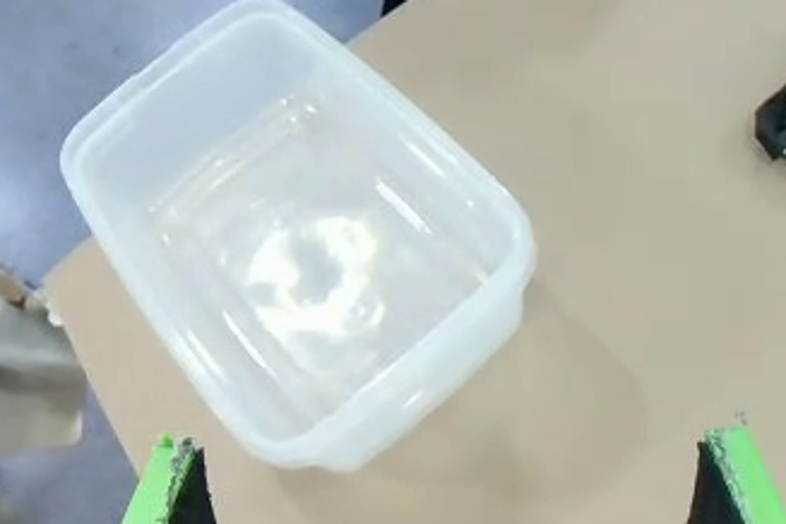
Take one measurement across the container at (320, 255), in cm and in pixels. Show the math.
Real size: about 21.4 cm
Edges: (166, 344), (427, 116)
Apparent size = sqrt((427 - 166)^2 + (344 - 116)^2) = 347 px
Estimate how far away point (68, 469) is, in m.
1.63
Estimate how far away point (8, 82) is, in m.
2.30
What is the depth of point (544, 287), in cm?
59.9
